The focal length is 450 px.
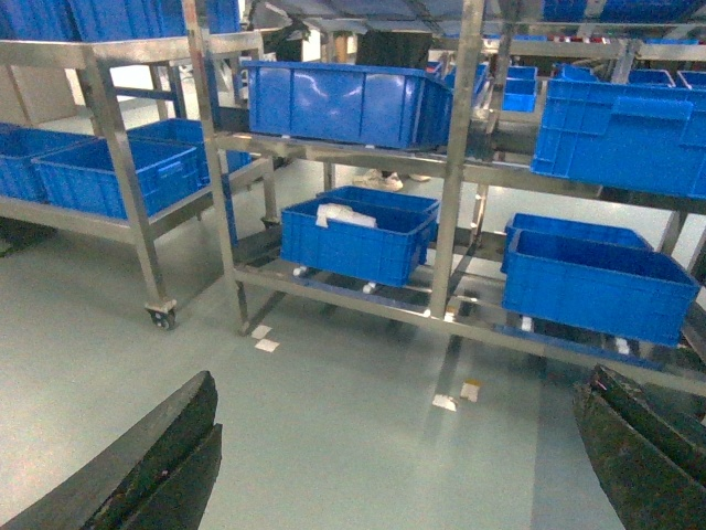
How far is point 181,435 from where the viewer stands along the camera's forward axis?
82mm

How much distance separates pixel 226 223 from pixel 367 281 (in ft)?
1.51

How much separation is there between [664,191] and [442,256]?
1.558 feet

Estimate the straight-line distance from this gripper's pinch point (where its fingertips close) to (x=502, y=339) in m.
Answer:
1.10

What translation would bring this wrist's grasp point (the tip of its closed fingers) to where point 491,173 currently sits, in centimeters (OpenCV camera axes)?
(26.1, -24.3, 85.0)

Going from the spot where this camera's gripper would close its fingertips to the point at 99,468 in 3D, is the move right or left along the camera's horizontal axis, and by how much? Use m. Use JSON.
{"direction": "left", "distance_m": 0.051}

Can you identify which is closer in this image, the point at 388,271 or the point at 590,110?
the point at 590,110

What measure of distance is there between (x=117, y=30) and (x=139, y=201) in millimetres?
561

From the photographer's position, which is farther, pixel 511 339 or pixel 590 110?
pixel 511 339

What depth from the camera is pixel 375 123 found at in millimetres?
1062

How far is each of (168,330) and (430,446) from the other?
3.226 feet

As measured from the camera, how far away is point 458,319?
118.0 centimetres

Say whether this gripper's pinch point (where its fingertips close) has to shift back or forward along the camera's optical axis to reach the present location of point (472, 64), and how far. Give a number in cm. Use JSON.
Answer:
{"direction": "forward", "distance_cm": 77.3}

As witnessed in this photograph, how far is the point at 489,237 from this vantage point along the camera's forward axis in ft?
5.98

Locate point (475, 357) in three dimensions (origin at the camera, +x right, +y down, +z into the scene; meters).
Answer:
(0.362, 0.264, 1.459)

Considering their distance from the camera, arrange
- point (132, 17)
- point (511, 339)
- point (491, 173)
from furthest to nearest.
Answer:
point (132, 17) → point (511, 339) → point (491, 173)

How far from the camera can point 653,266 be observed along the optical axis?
1.30 meters

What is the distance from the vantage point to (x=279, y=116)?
1.15m

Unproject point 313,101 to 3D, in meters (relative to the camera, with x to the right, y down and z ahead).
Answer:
(-0.127, -0.436, 1.097)

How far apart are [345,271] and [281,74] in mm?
569

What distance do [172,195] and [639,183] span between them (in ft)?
4.41

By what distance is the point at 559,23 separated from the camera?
125.9 cm

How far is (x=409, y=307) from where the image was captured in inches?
48.23

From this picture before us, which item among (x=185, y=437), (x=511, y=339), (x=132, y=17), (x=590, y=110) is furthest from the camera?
(x=132, y=17)

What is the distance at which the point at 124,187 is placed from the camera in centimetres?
128.7

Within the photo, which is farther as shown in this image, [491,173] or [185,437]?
[491,173]

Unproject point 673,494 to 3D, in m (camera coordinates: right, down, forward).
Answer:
(0.053, 0.037, 0.076)
